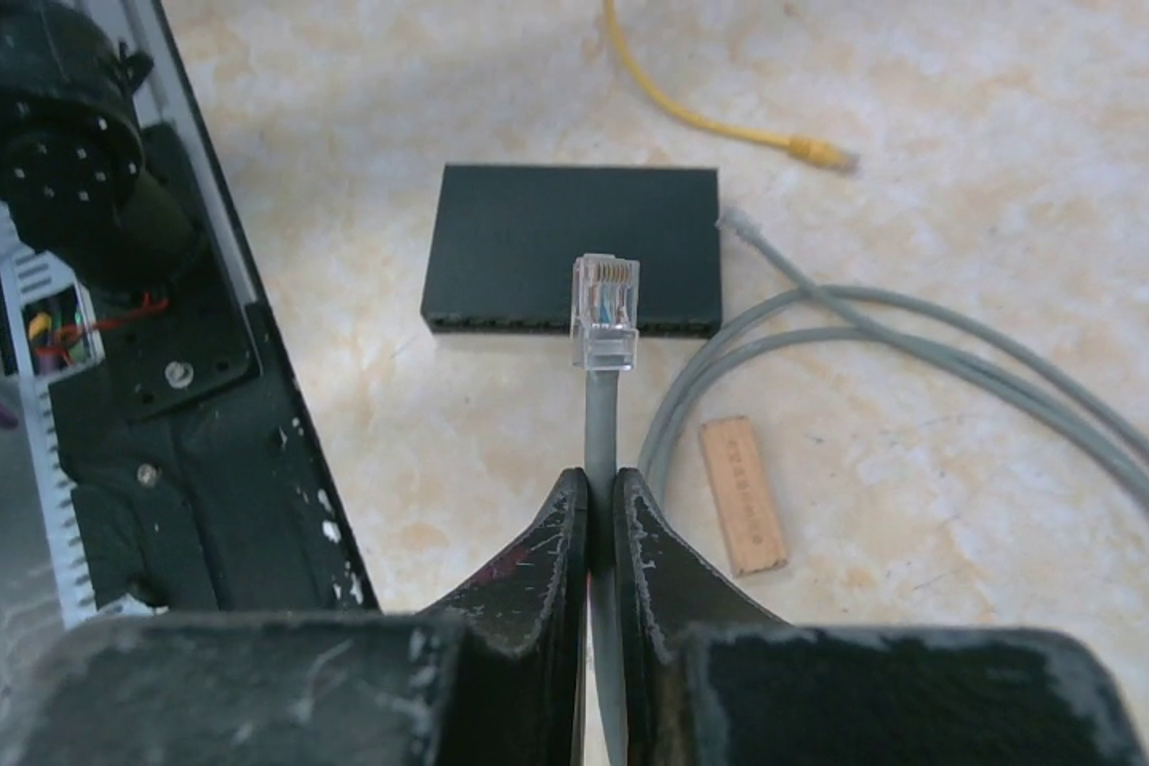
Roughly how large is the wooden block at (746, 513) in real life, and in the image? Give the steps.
Actual span ≈ 7.5 cm
Opposite edges: (722, 420), (762, 570)
Span in pixels = √((762 - 722)² + (570 - 420)²) = 155 px
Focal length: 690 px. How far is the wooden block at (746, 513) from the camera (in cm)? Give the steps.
Depth = focal length · actual span / span in pixels = 690 · 7.5 / 155 = 33.4 cm
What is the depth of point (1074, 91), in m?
0.45
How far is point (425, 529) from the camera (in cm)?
34.2
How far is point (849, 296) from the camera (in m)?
0.39
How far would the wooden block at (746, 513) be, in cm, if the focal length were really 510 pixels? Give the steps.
Depth = focal length · actual span / span in pixels = 510 · 7.5 / 155 = 24.7 cm
